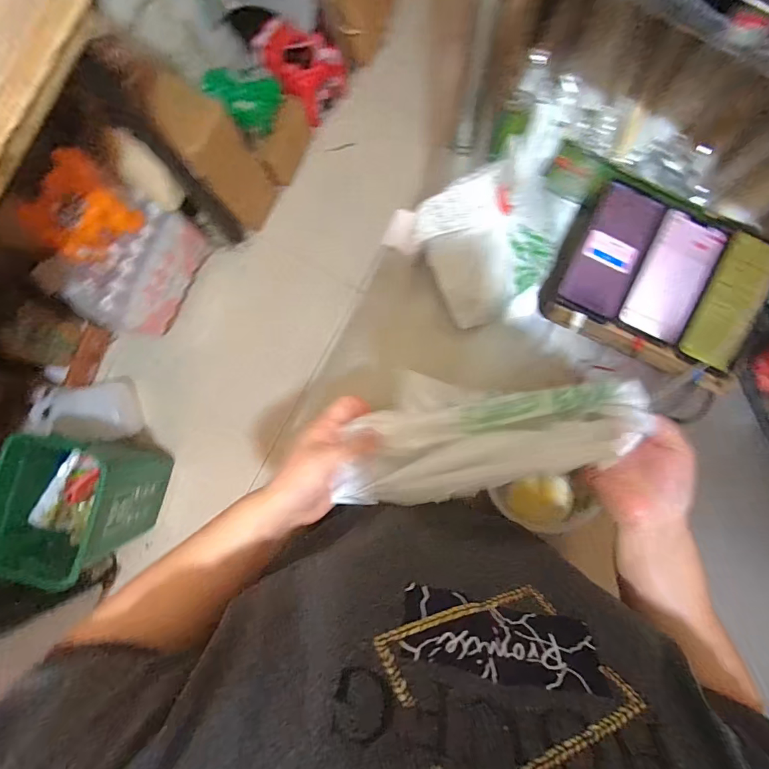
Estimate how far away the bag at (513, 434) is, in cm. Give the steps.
Opposite edges: (349, 426), (653, 426)
Physical size ≈ 27.2 cm
Size in the image = 653 − 349 = 304 px
Focal length ≈ 420 px
Distance = focal length × physical size / size in the image = 420 × 27.2 / 304 = 37.6 cm
